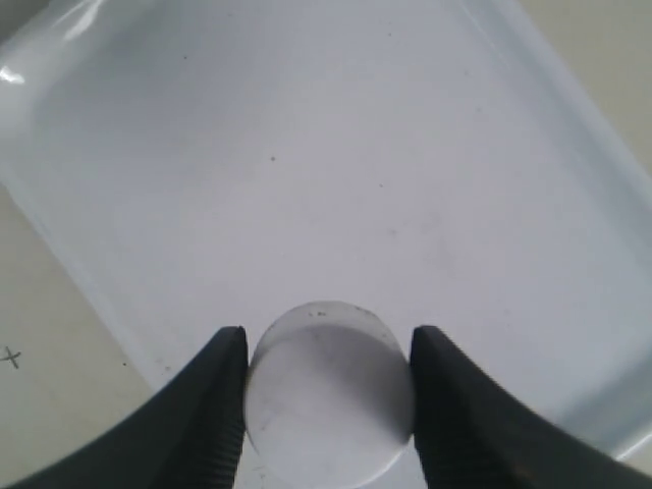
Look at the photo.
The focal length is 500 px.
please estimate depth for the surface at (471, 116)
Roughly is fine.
8 inches
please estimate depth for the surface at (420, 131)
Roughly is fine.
8 inches
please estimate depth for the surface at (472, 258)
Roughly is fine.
8 inches
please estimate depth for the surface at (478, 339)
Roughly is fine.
8 inches
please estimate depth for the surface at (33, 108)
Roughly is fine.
8 inches
